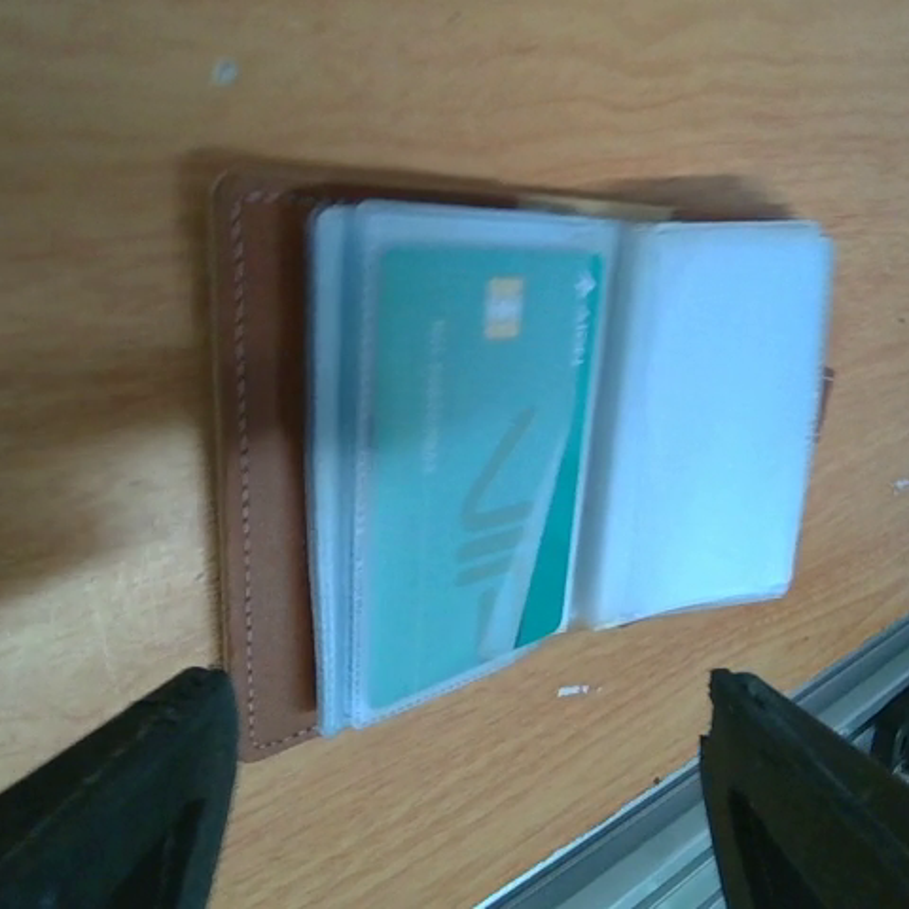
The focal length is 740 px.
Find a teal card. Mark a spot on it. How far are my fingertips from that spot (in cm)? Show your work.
Where the fingertips would meet: at (468, 711), depth ≈ 9.5 cm
Teal card: at (476, 358), depth ≈ 13.4 cm
Forward = object depth − fingertip depth = 13.4 − 9.5 = 3.9 cm
Right of the fingertips ≈ 0.2 cm
Down from the fingertips ≈ -5.0 cm
Straight-line distance = √(forward² + right² + down²) = √(3.9² + 0.2² + (-5.0)²) = 6.3 cm
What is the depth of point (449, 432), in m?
0.135
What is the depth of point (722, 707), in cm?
9.5
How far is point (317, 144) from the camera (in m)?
0.118
